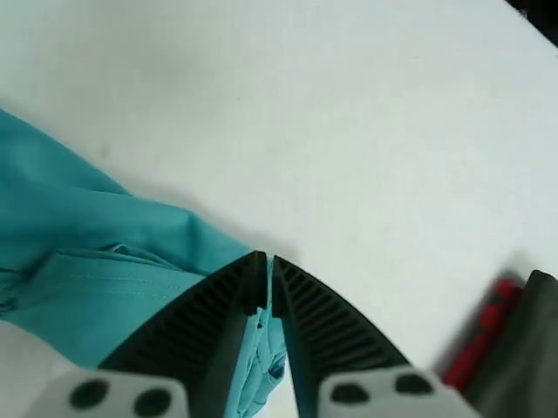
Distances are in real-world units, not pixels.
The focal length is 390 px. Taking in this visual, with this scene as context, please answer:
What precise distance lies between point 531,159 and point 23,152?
0.310m

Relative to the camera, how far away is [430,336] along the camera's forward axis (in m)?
0.255

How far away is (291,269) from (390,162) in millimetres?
150

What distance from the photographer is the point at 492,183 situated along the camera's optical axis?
0.865ft

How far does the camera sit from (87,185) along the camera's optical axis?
216 mm

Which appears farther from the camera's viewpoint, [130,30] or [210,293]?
[130,30]

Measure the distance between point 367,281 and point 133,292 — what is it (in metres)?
0.138

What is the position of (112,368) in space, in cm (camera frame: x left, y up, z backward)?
(3.6, -3.3, -8.1)

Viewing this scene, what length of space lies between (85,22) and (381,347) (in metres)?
0.238

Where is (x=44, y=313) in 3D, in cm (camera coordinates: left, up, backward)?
(12.2, -5.3, -19.8)

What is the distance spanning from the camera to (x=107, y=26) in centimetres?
22.7

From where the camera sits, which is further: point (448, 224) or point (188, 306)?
point (448, 224)

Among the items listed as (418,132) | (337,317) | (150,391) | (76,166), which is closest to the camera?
(150,391)

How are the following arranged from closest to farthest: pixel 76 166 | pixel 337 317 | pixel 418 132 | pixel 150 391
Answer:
pixel 150 391 → pixel 337 317 → pixel 76 166 → pixel 418 132

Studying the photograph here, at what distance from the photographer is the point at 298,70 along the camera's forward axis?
245mm

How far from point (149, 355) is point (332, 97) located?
200 millimetres

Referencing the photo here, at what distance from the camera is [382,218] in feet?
0.824

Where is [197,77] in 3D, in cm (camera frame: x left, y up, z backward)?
(5.4, 7.9, -23.5)

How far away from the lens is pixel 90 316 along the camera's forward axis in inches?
7.86

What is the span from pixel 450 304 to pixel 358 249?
7.2 cm

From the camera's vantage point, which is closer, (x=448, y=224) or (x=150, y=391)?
(x=150, y=391)

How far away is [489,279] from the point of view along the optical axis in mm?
262

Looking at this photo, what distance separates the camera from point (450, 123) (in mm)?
260
